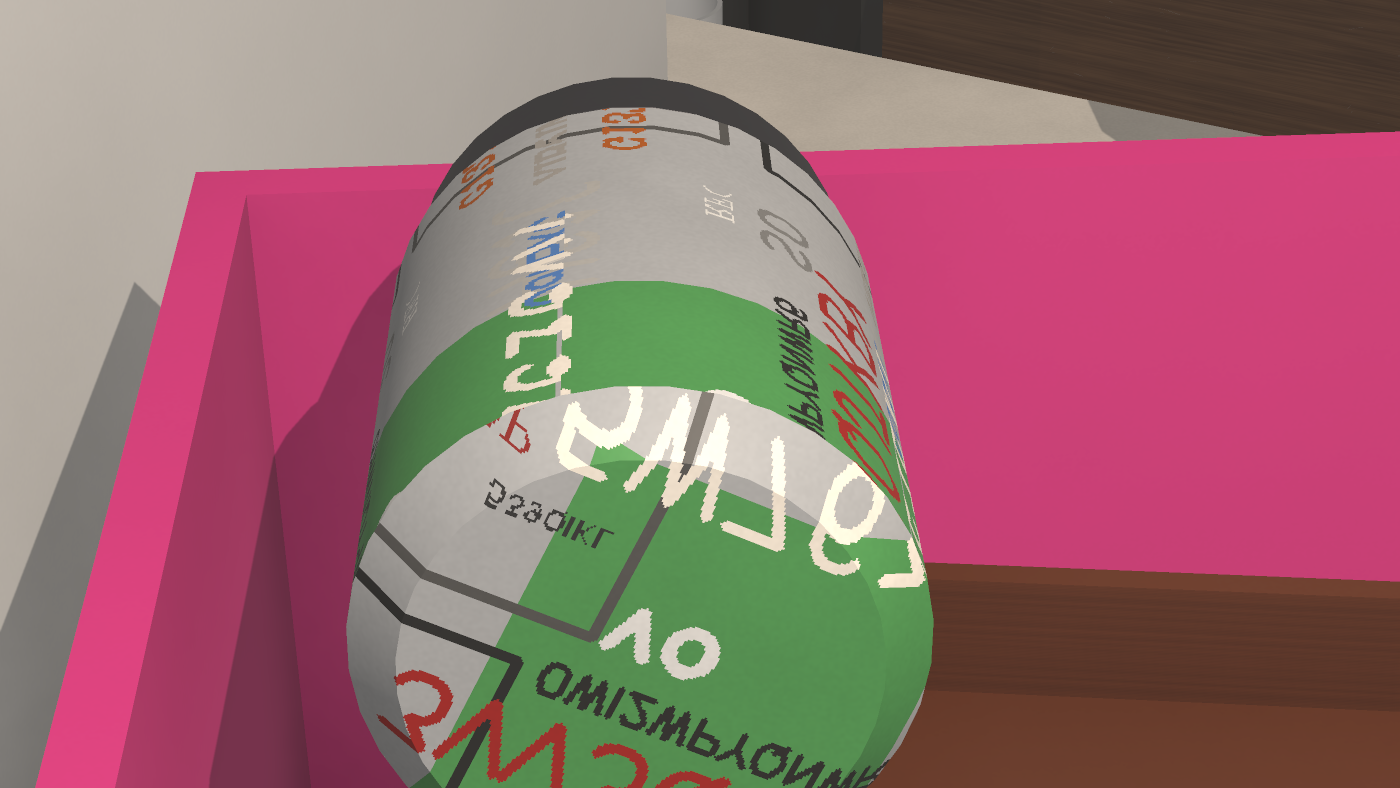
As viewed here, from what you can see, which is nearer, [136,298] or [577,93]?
[577,93]

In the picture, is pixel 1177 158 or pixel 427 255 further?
pixel 1177 158

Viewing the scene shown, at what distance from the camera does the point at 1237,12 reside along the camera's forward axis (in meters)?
2.768

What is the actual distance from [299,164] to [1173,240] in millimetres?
172

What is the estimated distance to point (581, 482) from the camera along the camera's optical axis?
31.2 cm

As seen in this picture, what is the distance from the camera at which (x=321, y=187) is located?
0.437m

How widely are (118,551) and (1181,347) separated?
18.5 cm

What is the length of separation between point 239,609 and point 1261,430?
16.9 cm

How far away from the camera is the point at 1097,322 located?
0.453 metres

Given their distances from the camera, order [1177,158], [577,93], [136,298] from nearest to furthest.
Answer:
[577,93]
[1177,158]
[136,298]

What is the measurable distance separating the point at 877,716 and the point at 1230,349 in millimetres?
151

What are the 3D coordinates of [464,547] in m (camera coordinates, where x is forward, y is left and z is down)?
(0.315, 0.026, 0.017)

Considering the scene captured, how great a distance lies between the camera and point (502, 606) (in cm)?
31.9

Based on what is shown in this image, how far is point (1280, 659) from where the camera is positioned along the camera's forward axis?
0.404 meters

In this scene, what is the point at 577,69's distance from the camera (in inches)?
25.79

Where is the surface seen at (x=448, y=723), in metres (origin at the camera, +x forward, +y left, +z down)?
(0.326, 0.029, 0.038)

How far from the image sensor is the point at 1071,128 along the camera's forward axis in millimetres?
734

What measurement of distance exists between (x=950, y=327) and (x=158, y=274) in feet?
0.451

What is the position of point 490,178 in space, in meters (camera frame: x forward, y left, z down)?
(0.377, 0.028, -0.029)

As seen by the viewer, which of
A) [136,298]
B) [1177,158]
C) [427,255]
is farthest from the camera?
[136,298]

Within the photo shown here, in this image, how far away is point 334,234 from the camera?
0.440m

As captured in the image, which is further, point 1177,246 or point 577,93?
point 1177,246

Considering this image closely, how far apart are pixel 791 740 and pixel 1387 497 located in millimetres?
179
